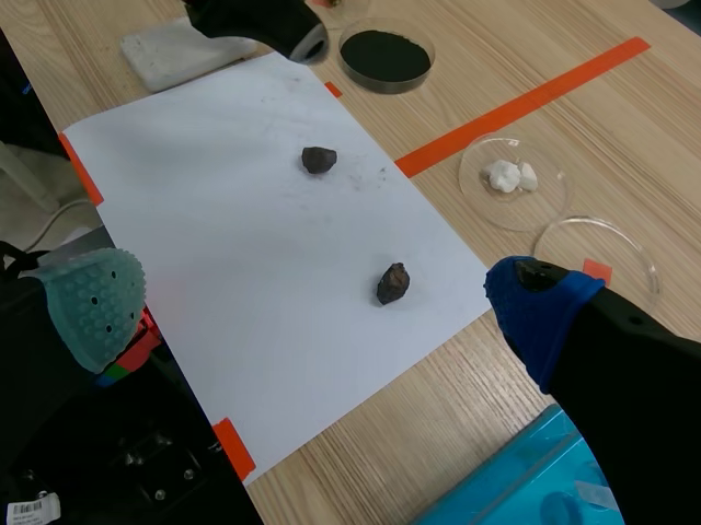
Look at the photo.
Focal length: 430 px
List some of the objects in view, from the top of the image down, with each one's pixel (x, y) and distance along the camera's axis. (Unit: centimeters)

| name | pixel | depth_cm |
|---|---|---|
| petri dish with black powder | [389, 56] | 40.0 |
| orange tape strip | [452, 142] | 36.4 |
| dark brown rock | [318, 160] | 32.3 |
| white rock | [503, 175] | 33.5 |
| white rock | [528, 176] | 33.9 |
| orange tape strip | [90, 187] | 31.5 |
| clear petri dish | [519, 210] | 34.0 |
| clear petri dish | [567, 243] | 33.1 |
| orange tape strip | [597, 270] | 32.1 |
| white paper sheet | [294, 271] | 30.1 |
| dark brown rock | [394, 282] | 28.1 |
| orange tape strip | [226, 432] | 25.4 |
| blue plastic tray | [548, 475] | 24.2 |

